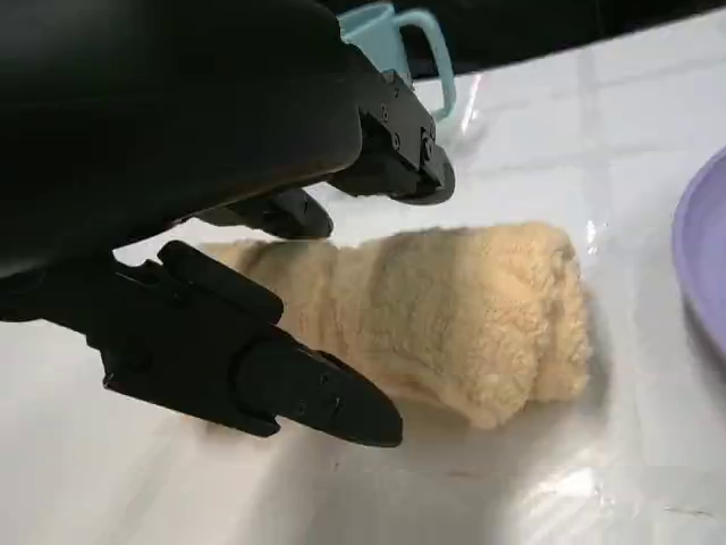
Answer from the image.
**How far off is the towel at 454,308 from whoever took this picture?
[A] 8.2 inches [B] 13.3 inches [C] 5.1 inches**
C

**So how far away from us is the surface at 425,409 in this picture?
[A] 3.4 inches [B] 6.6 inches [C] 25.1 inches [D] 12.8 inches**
B

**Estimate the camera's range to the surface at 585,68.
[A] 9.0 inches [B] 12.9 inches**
B

